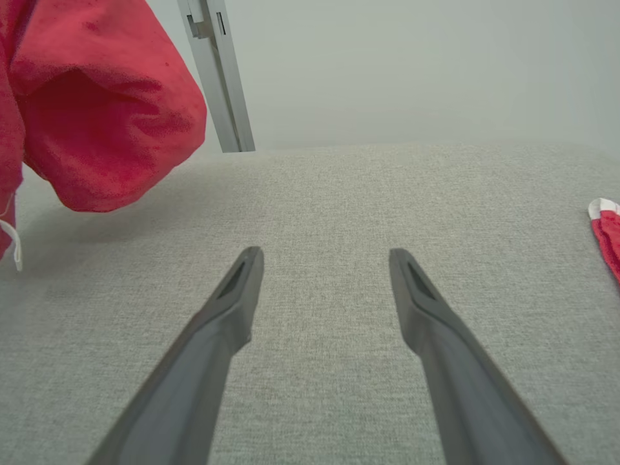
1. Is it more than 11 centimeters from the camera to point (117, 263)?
yes
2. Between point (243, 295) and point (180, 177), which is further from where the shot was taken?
point (180, 177)
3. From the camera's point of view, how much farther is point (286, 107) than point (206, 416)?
about 58.0 centimeters
